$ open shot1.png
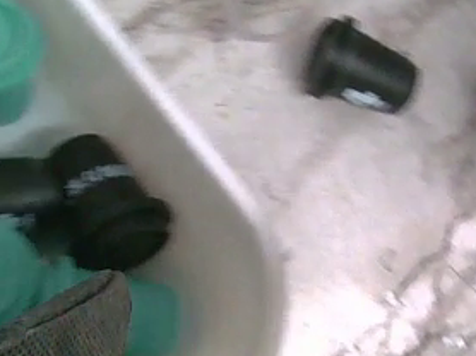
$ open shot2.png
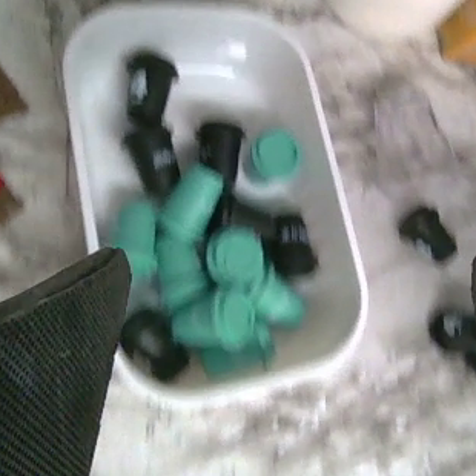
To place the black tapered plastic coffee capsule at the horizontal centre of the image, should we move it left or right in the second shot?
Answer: right
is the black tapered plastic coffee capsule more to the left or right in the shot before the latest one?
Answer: right
